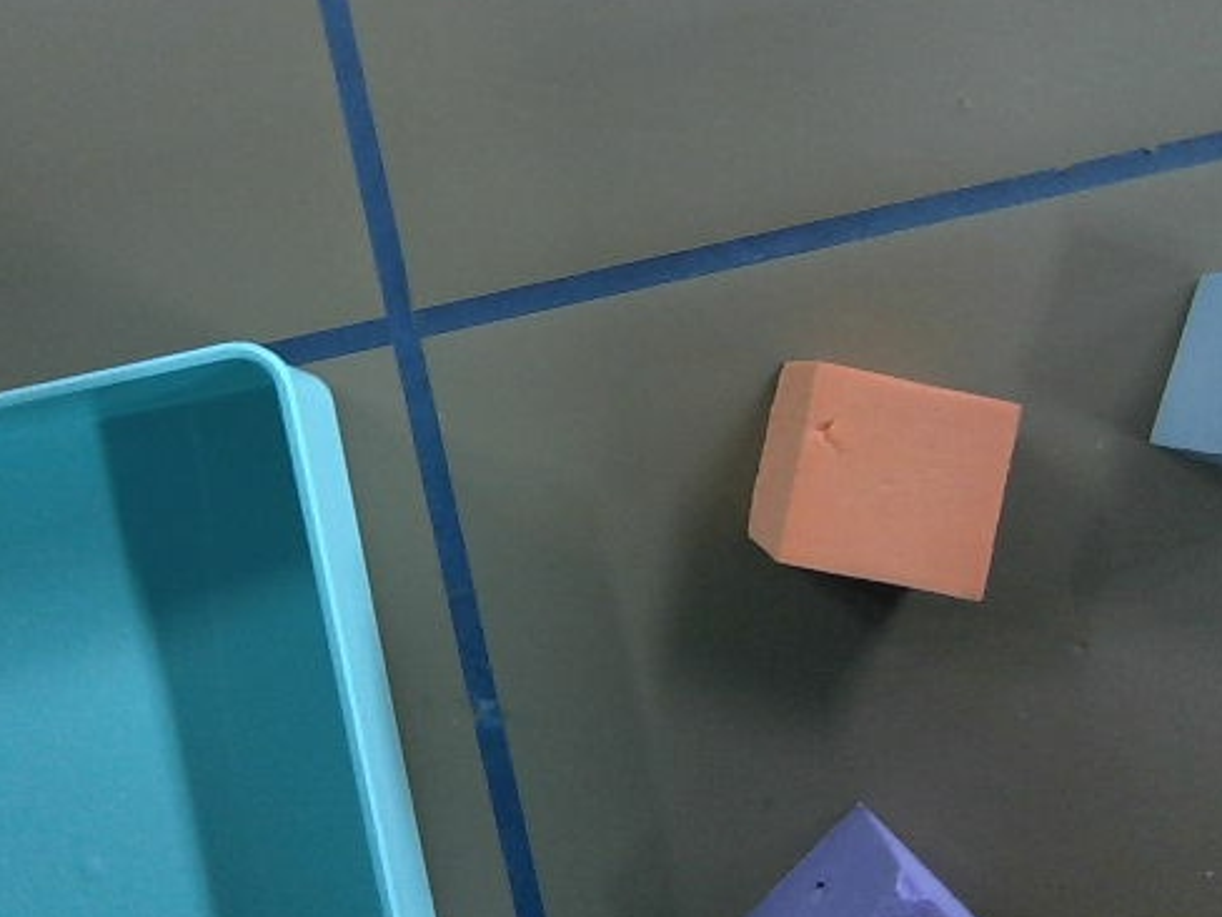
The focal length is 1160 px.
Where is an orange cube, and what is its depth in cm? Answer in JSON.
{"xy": [885, 472], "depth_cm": 35.0}
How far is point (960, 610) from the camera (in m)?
0.41
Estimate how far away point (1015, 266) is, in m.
0.41
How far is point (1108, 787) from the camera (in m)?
0.41
